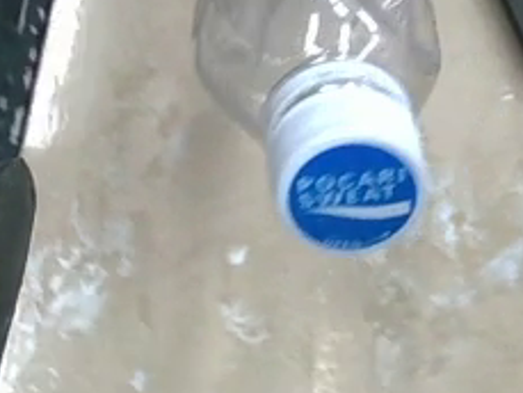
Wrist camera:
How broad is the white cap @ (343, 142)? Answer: ~29 mm
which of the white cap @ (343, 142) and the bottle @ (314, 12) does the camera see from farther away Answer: the bottle
